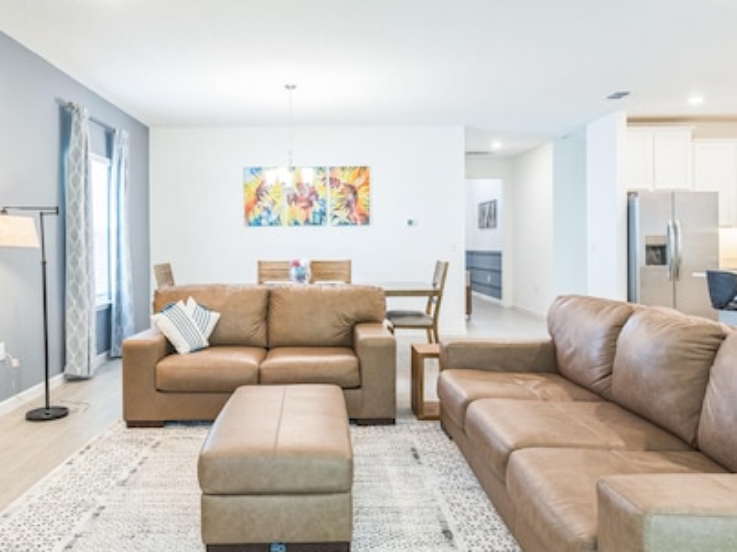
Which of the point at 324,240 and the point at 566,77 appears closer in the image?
the point at 566,77

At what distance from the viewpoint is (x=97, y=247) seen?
548 cm

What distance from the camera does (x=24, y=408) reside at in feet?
12.6

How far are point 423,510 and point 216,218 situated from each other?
5.31m

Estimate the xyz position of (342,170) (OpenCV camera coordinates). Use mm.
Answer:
(-346, -1344, 7065)

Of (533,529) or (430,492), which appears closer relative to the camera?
(533,529)

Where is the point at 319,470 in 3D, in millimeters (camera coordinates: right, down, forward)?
(-187, 704, 2068)

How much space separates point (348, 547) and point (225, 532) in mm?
457

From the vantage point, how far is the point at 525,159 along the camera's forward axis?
31.1 feet

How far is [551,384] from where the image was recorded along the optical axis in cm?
303

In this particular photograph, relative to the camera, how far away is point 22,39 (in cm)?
379

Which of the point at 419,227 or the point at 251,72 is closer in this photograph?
the point at 251,72

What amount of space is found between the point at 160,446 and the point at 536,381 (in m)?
2.12

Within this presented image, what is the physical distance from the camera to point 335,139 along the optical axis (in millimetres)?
7049

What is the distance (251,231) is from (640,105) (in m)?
4.68

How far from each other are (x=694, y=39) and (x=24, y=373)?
5.49 m

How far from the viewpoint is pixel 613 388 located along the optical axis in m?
2.73

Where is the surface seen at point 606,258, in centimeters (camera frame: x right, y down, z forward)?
(276, -22, 684)

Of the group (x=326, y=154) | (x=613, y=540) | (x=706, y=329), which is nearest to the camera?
(x=613, y=540)

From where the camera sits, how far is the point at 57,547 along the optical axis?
210cm

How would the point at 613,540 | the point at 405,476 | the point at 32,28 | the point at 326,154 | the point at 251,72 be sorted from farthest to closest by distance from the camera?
1. the point at 326,154
2. the point at 251,72
3. the point at 32,28
4. the point at 405,476
5. the point at 613,540

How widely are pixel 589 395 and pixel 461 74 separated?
3135mm

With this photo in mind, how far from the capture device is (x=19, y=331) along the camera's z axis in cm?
390
